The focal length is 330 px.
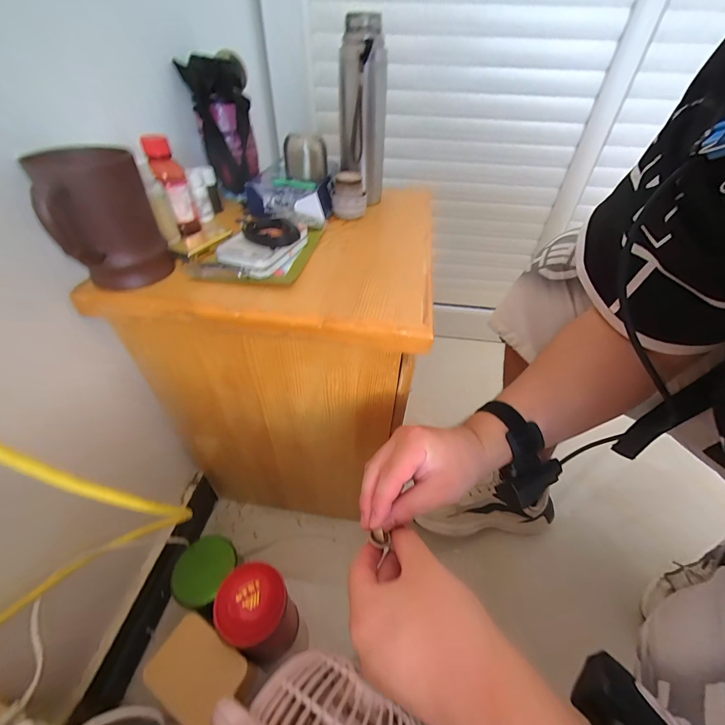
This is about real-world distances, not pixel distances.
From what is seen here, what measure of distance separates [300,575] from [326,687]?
0.886ft

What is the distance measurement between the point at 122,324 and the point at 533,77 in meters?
0.868

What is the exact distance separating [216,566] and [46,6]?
782 mm

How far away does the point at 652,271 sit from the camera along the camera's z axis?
27.3 cm

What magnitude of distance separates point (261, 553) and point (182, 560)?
17.8 cm

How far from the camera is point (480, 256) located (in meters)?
0.908

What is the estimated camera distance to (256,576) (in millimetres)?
408

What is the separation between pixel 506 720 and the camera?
0.491 ft

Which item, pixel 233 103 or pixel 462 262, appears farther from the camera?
pixel 462 262

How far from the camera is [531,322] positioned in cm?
49.2

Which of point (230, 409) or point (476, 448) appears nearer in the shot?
point (476, 448)

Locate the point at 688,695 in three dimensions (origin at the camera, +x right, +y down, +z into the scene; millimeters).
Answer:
(258, 264, 260)

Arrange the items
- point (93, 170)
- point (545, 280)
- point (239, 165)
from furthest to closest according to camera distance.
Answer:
point (239, 165)
point (545, 280)
point (93, 170)

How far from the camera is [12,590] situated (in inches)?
12.28

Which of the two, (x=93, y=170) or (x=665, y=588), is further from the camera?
(x=665, y=588)

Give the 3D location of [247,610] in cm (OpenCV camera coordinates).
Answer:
(-13.3, 28.6, 37.9)

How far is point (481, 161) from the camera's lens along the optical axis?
0.769 metres

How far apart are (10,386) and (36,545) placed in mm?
200

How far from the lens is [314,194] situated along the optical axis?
44.6 centimetres

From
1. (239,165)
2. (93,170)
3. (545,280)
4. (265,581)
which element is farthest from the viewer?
(239,165)

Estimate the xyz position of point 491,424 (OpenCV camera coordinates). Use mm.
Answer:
(131, 63, 334)

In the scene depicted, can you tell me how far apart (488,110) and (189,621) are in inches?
41.19

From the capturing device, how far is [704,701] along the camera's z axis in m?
0.251
